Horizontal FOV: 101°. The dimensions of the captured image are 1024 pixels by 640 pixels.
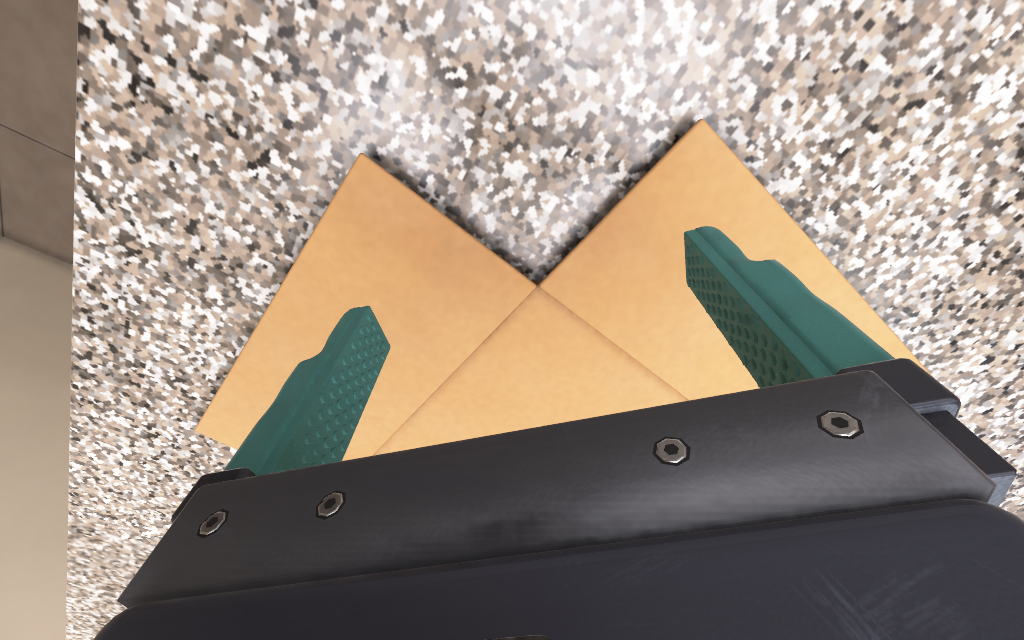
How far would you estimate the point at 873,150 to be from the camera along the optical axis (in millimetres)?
187

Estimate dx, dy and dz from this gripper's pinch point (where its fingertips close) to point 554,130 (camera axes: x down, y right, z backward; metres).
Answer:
(-0.073, 0.014, -0.032)

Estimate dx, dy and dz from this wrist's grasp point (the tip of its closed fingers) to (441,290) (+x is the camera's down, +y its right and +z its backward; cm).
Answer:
(-0.6, -4.0, -6.3)

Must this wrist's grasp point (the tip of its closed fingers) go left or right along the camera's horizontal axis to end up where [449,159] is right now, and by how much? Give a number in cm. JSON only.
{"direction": "left", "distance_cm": 3.2}

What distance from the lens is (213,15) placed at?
0.164m

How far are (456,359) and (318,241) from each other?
0.303ft

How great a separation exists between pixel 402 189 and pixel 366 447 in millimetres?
174

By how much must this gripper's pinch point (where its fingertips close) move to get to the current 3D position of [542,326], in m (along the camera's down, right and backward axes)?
(0.013, 0.012, -0.077)

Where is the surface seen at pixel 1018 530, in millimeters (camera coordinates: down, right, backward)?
(20, 47, -40)

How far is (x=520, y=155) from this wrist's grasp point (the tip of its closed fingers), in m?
0.074

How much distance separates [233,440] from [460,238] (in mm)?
210

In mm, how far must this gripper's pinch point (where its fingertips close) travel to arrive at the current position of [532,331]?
80

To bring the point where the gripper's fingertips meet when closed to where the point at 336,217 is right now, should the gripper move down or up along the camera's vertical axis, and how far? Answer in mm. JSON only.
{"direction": "up", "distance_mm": 38}

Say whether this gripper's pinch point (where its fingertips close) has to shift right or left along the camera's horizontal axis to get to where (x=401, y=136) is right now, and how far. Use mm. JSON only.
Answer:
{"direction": "left", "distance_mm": 53}

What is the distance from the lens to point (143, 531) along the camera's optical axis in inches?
13.97

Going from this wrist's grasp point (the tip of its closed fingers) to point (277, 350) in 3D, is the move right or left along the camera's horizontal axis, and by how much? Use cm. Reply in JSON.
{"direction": "left", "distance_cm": 13.5}

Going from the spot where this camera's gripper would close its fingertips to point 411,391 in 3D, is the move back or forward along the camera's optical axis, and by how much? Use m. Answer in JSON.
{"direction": "forward", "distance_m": 0.099}

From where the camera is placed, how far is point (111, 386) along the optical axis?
0.268 meters

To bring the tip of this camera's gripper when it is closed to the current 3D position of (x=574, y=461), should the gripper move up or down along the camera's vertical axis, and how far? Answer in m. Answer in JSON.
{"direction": "down", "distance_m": 0.029}

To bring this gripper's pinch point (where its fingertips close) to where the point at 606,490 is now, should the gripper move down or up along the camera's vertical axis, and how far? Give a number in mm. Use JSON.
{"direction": "down", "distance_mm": 31}
